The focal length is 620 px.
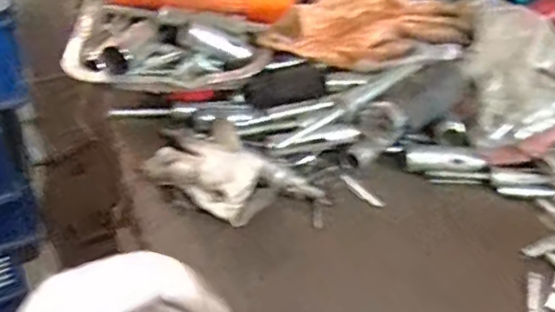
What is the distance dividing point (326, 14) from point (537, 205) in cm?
25.5

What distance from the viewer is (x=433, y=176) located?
1.799 ft

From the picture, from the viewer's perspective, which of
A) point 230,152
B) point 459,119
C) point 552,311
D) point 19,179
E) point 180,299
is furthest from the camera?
point 19,179

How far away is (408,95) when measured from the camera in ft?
1.800

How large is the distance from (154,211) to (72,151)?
3.274ft

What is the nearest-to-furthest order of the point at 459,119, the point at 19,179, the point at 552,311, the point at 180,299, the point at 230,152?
the point at 180,299 < the point at 552,311 < the point at 230,152 < the point at 459,119 < the point at 19,179

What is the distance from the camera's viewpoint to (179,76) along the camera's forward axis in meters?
0.555

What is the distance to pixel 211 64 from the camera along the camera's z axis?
0.559 m

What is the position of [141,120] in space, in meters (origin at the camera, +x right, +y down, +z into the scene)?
(-0.128, -0.034, 0.579)

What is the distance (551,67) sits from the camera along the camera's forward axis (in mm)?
590

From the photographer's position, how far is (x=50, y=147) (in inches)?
54.68

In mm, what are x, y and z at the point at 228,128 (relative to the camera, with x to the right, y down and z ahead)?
(-43, -24, 537)

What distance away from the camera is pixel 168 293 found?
0.335 meters

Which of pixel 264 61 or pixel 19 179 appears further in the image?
pixel 19 179

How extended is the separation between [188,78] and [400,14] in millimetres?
220

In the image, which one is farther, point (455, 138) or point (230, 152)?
point (455, 138)

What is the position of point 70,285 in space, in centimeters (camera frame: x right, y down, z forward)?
(-10.9, 6.8, 33.0)

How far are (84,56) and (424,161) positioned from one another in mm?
323

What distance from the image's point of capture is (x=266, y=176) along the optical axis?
501mm

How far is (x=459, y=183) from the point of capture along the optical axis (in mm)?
549

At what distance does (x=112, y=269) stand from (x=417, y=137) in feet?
1.068

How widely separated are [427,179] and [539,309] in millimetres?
148

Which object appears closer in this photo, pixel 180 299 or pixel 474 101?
pixel 180 299
